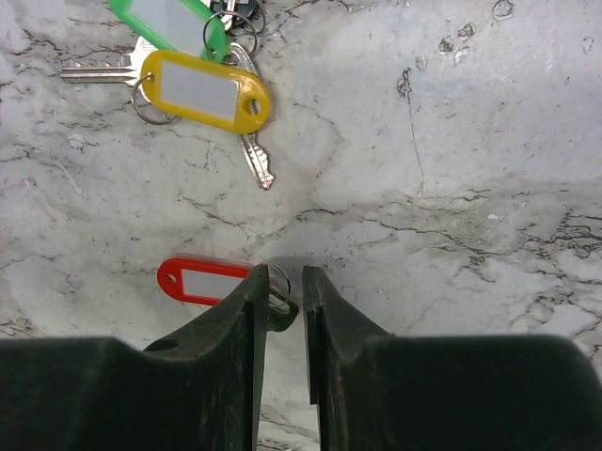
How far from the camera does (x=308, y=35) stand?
125 mm

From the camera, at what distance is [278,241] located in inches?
6.04

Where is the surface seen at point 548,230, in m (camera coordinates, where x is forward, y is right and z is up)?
(0.135, 0.091, -0.001)

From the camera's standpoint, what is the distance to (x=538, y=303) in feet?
0.476

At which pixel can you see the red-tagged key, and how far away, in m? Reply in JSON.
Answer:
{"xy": [202, 280], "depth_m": 0.162}

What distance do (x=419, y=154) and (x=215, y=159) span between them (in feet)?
0.254

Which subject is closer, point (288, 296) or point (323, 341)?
point (323, 341)

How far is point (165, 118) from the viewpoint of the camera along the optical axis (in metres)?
0.143

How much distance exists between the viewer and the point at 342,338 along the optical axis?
7.6cm

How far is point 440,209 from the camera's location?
0.455ft

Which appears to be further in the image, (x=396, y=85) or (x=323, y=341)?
(x=396, y=85)

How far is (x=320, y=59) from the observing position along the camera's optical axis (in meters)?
0.127

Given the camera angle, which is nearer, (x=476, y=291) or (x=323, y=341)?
(x=323, y=341)

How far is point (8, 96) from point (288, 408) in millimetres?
187

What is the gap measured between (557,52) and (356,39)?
63mm

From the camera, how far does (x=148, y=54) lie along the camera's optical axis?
13.4cm

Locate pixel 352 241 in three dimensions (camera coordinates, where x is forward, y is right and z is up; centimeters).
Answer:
(14.8, 2.0, -0.6)
